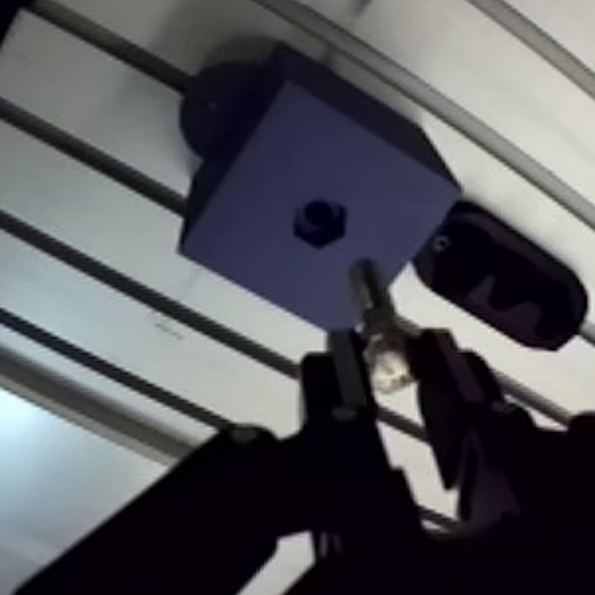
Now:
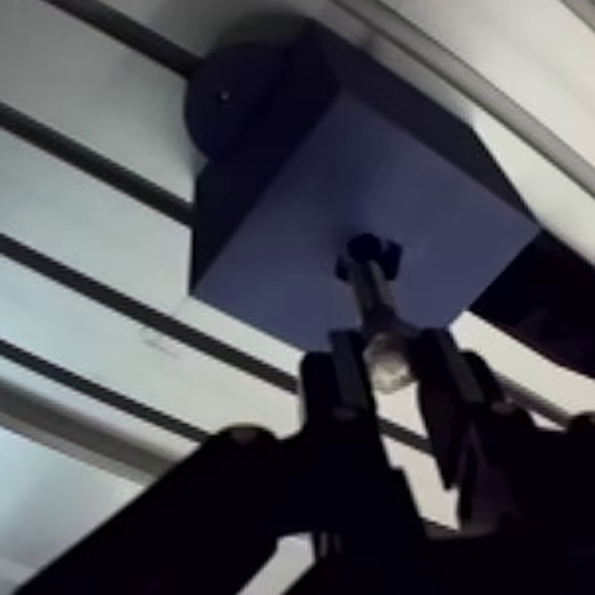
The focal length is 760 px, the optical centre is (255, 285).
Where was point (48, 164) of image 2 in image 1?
[71, 167]
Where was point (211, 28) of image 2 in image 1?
[200, 51]
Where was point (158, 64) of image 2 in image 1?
[159, 82]
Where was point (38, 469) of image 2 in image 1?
[64, 446]
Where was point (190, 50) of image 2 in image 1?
[183, 69]
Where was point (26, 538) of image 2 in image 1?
[50, 517]
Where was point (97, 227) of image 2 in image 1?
[112, 221]
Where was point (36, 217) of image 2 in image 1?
[62, 213]
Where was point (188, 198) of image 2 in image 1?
[185, 194]
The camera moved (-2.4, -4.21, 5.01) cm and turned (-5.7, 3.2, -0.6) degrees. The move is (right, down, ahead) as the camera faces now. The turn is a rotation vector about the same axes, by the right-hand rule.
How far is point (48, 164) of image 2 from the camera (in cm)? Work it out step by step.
Same point in image 1: (71, 167)
Lens distortion: too large to triangulate
Depth by eye ≈ 26.9 cm
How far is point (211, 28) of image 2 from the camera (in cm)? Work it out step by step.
Same point in image 1: (200, 51)
Lens distortion: too large to triangulate
Depth by eye ≈ 24.2 cm
